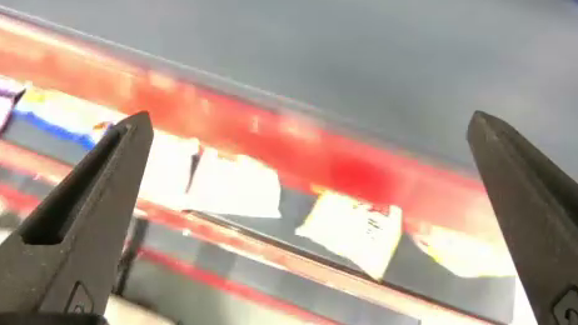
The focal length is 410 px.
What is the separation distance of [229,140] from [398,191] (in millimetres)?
105

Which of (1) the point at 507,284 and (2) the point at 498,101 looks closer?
(2) the point at 498,101

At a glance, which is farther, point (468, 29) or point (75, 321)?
point (468, 29)

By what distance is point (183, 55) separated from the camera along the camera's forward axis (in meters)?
0.251

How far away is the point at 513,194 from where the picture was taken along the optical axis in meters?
0.104

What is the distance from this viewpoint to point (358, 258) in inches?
24.55

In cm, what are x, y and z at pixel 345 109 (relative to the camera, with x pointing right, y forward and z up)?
(3.4, 24.4, 3.1)

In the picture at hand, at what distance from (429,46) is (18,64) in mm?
271

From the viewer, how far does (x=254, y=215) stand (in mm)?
640

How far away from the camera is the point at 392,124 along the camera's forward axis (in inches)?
9.56

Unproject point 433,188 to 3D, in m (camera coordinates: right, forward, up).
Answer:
(0.081, 0.236, -0.014)

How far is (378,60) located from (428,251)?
0.451 metres

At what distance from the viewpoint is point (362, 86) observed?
0.826 ft

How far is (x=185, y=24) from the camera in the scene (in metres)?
0.261

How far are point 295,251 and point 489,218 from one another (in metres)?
0.421

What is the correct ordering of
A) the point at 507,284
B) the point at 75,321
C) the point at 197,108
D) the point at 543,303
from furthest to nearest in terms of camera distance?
the point at 507,284 → the point at 197,108 → the point at 543,303 → the point at 75,321

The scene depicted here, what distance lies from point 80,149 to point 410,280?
1.834 ft

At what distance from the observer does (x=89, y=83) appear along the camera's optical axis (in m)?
0.257

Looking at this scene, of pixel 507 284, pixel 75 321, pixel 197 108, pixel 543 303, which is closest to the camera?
pixel 75 321

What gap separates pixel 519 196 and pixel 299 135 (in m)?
0.146

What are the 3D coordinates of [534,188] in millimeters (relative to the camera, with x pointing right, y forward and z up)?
(55, 94, -6)

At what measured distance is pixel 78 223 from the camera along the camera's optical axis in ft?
0.266
